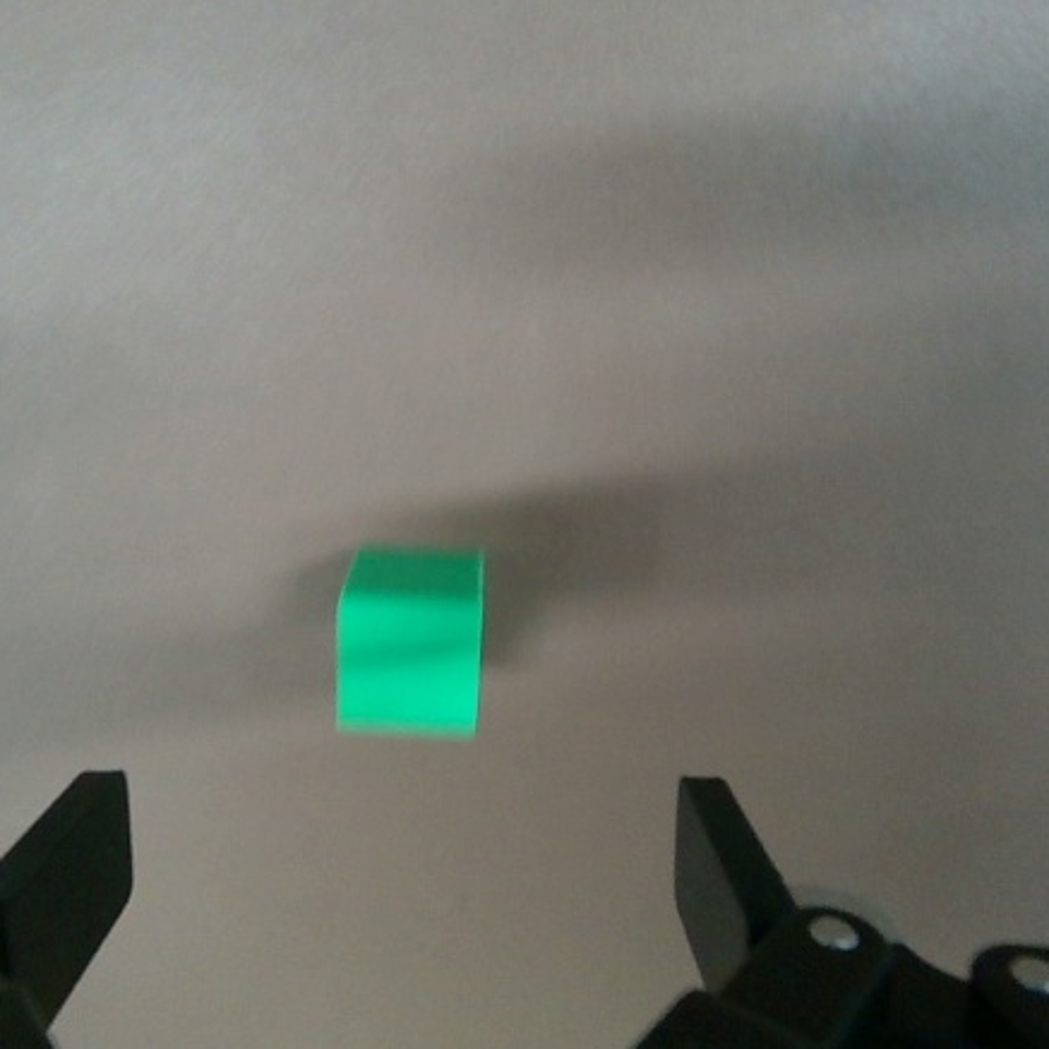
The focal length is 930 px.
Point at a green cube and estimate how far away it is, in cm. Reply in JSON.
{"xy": [411, 642], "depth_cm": 21.3}
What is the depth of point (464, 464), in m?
0.237
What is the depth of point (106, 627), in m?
0.250
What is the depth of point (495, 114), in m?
0.214
